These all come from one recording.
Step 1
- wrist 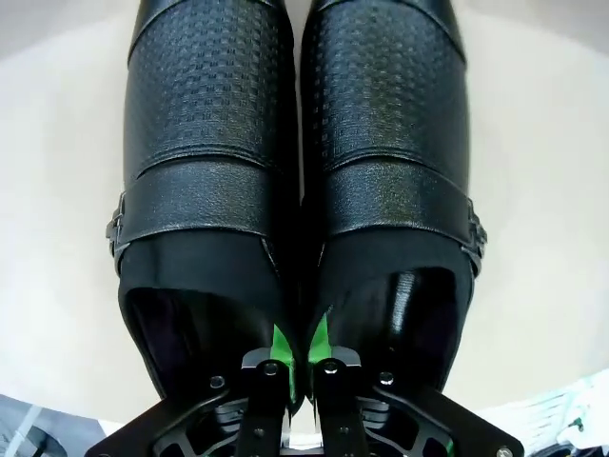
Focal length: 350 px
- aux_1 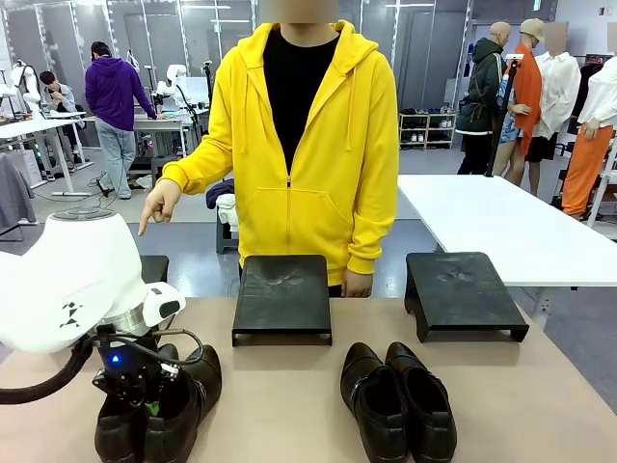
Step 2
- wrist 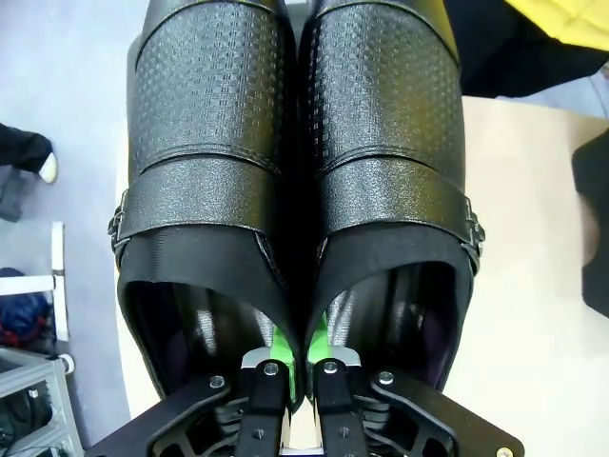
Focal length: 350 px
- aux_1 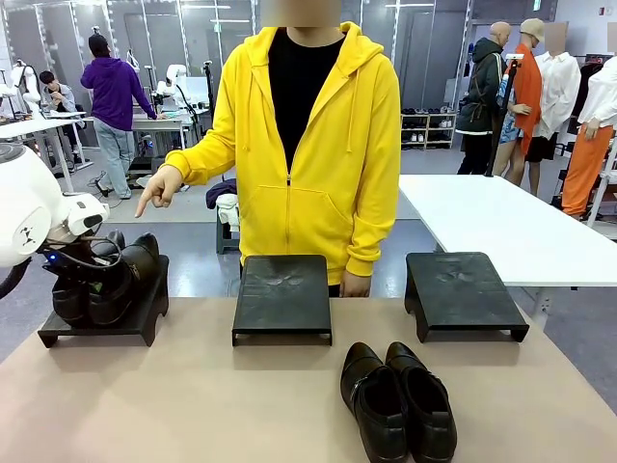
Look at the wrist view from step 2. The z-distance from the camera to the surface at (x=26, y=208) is 52.1 inches.
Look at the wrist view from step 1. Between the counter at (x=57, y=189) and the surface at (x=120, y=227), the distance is 5.0 inches.
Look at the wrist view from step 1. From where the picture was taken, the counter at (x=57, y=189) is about 7.2 inches away.
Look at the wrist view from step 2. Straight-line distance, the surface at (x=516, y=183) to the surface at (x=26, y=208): 74.7 inches.
